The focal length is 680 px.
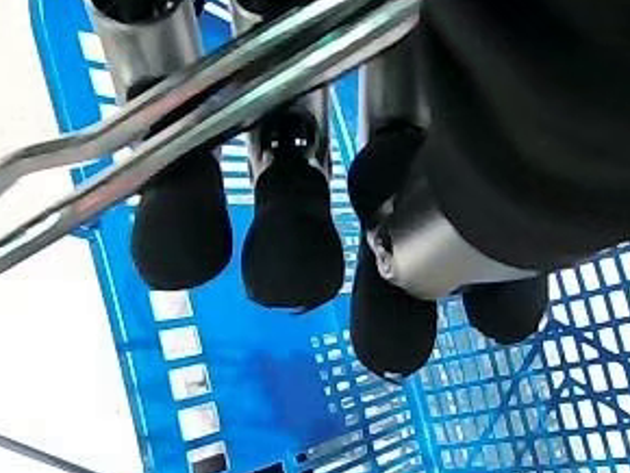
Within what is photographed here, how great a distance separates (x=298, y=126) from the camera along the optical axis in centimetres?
13.7

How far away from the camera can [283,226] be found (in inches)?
5.11

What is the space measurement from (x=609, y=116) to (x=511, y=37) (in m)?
0.01

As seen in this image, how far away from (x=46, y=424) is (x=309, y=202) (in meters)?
0.46

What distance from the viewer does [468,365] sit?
1.331ft

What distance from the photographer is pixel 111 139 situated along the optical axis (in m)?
0.11

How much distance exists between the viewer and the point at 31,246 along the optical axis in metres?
0.12

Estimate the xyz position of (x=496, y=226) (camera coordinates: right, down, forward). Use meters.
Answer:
(0.021, -0.001, 0.079)

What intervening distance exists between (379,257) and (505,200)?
0.04 meters

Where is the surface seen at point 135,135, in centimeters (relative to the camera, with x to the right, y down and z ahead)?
(-2.9, -1.6, 11.2)

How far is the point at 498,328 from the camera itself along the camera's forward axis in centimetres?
13.2

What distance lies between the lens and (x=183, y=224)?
0.12 m

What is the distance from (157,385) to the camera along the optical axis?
0.857 ft

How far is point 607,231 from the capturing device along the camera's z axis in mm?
75

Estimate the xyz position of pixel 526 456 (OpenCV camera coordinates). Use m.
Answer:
(0.122, 0.128, 0.386)
